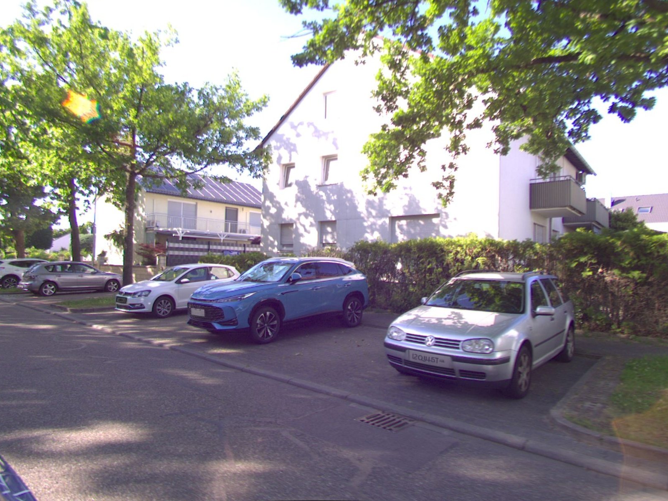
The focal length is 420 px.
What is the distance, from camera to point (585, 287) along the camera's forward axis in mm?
9150

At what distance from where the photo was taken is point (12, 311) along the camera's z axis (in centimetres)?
1299

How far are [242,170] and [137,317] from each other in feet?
20.7

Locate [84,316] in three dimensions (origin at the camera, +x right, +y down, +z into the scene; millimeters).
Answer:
(-7342, 1876, 11995)

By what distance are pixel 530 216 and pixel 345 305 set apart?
376 inches

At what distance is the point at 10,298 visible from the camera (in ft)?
56.8

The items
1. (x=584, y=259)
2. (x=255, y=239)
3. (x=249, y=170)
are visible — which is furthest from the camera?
(x=255, y=239)

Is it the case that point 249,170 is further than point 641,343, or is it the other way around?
point 249,170

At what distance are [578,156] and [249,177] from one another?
15.7m

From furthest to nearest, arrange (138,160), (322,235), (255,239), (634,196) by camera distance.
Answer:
(634,196) > (255,239) > (322,235) > (138,160)

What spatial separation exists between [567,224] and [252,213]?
24.3 m

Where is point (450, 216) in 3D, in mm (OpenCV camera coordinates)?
(3877, -1100, 14097)

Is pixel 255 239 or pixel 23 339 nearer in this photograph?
pixel 23 339

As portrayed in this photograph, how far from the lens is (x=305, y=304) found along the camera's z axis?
28.7ft

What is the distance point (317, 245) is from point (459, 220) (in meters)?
6.21

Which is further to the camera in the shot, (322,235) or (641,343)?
(322,235)

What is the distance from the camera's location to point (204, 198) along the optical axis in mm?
31860

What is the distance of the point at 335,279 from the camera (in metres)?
9.71

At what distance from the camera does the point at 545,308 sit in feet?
18.3

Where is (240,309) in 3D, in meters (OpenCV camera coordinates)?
(-1.73, 1.05, 7.57)

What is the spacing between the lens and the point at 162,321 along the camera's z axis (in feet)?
36.5

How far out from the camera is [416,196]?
1492cm

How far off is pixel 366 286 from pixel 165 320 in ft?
18.4
